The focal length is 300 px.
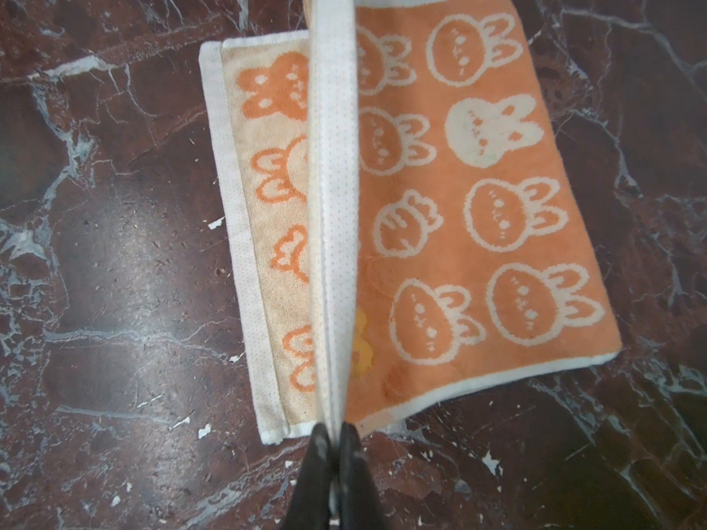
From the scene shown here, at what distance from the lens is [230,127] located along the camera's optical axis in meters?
0.202

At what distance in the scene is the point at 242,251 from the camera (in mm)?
189

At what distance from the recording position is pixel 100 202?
0.587 feet

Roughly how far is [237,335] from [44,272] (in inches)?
4.78

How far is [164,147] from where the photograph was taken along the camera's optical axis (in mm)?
192

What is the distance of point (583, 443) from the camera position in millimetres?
206

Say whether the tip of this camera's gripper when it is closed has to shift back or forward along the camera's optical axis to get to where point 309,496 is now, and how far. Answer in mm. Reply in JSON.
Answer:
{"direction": "back", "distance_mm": 28}

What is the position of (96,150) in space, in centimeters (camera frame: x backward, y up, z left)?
(-18.4, 7.0, 16.9)

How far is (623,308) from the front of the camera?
0.749 feet

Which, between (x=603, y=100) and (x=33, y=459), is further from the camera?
(x=603, y=100)

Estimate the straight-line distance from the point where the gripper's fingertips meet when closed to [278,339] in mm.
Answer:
99

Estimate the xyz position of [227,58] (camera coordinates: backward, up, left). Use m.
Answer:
(-0.210, 0.140, 0.092)

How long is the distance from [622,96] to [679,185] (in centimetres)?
7.9

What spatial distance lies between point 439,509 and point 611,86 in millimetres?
326

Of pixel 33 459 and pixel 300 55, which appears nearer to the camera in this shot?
pixel 33 459

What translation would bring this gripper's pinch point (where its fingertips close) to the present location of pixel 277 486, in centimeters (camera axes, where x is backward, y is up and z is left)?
(-7.6, -6.9, 3.6)

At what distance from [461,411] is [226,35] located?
29.4cm

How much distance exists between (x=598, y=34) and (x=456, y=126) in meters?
0.164

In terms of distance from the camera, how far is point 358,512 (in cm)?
6.2

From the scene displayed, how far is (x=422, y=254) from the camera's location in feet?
0.659

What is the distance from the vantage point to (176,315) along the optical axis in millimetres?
176

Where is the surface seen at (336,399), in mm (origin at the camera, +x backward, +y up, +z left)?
(-91, -39, 6)

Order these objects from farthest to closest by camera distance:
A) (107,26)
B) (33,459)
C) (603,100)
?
(603,100) > (107,26) > (33,459)

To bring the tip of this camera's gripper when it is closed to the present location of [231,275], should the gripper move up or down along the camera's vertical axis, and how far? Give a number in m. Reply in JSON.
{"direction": "up", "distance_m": 0.045}

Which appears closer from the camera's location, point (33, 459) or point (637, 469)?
point (33, 459)

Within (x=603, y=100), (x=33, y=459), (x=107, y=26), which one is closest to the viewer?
(x=33, y=459)

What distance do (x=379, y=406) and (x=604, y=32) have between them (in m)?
0.340
